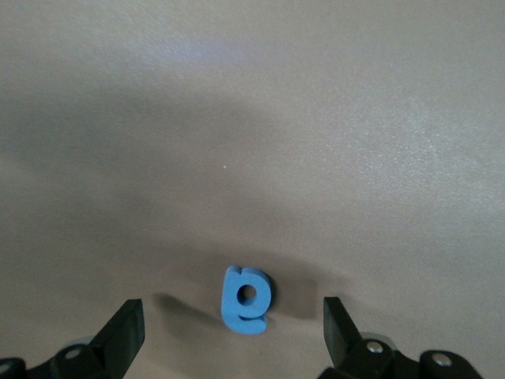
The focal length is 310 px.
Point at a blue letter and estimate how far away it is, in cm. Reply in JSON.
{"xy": [242, 313], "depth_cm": 15.0}
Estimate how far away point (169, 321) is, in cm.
16.1
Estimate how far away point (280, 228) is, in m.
0.149
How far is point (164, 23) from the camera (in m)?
0.135
